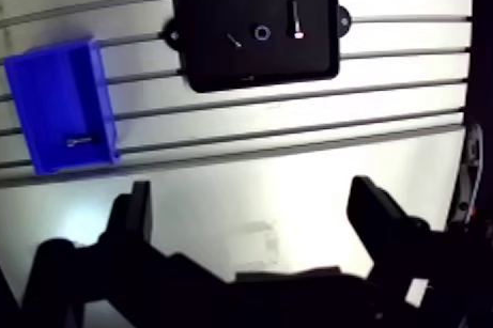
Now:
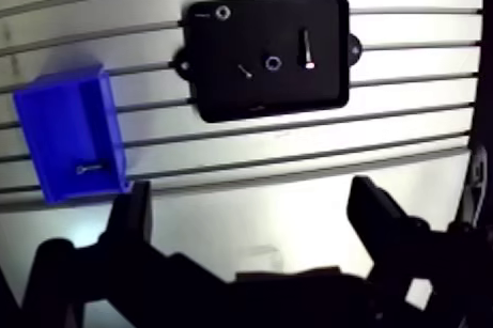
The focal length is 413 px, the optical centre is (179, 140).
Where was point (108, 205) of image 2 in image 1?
[98, 179]
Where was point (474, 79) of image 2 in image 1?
[466, 54]
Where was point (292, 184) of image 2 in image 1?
[284, 158]
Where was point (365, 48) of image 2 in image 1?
[354, 20]
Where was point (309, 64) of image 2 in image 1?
[298, 34]
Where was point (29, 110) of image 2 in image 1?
[21, 80]
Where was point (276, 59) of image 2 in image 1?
[265, 29]
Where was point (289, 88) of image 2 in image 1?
[279, 58]
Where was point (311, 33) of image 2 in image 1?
[300, 4]
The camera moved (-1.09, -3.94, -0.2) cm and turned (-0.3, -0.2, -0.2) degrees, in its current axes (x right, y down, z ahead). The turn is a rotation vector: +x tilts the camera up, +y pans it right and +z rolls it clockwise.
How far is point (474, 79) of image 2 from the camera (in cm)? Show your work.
Match in image 1: (466, 54)
Lens distortion: too large to triangulate
Depth by eye ≈ 51.5 cm
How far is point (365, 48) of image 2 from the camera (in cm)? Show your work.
Match in image 1: (354, 20)
Lens distortion: too large to triangulate
Depth by eye ≈ 50.0 cm
